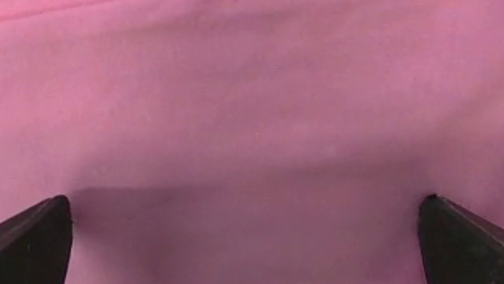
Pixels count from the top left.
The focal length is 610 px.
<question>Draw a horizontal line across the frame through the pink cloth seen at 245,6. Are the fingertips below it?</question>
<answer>yes</answer>
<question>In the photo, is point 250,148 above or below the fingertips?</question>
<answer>above</answer>
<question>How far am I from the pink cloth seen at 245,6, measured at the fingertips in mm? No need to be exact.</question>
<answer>50</answer>
